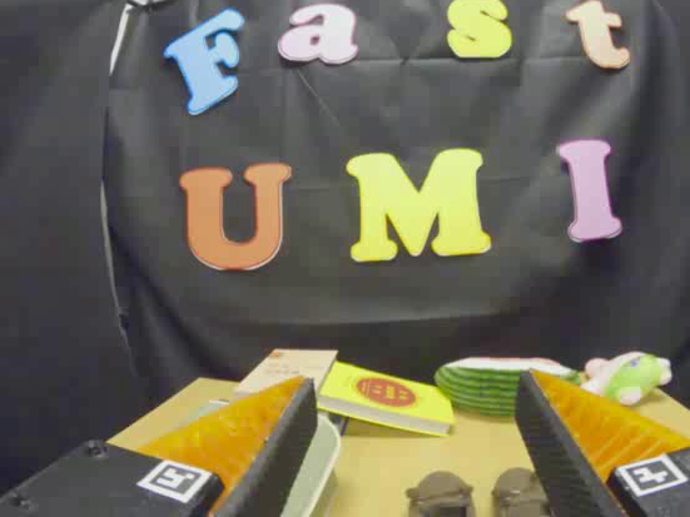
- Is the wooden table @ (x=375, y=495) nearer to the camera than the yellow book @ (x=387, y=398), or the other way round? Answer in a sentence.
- Measured from the camera, the closer of the yellow book @ (x=387, y=398) and the wooden table @ (x=375, y=495) is the wooden table.
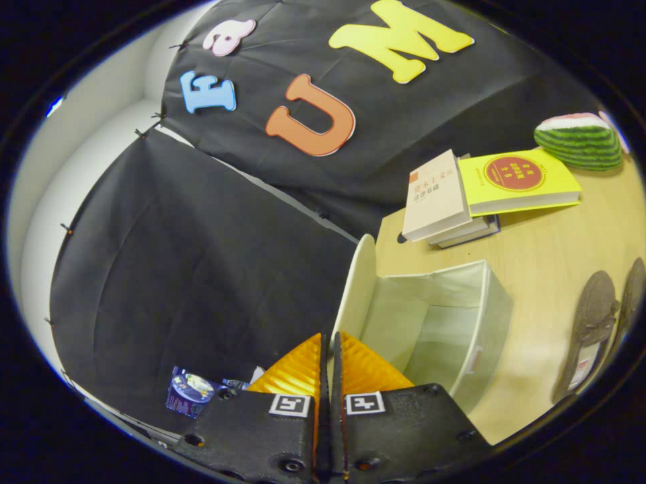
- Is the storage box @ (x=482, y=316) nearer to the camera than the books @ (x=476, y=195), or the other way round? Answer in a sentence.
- Measured from the camera, the closer of the books @ (x=476, y=195) and the storage box @ (x=482, y=316) is the storage box.
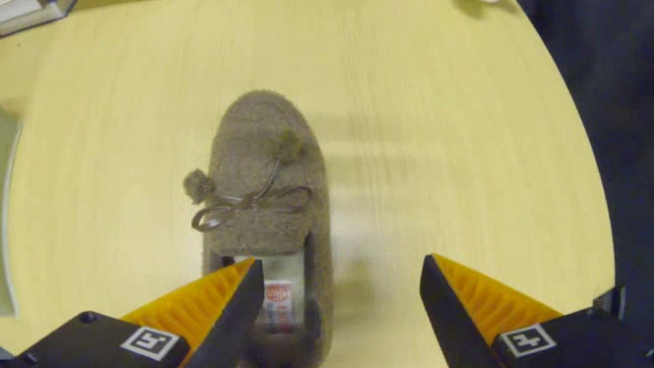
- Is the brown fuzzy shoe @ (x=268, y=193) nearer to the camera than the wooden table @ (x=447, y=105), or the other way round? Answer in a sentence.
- Measured from the camera, the closer of the wooden table @ (x=447, y=105) and the brown fuzzy shoe @ (x=268, y=193) is the brown fuzzy shoe.
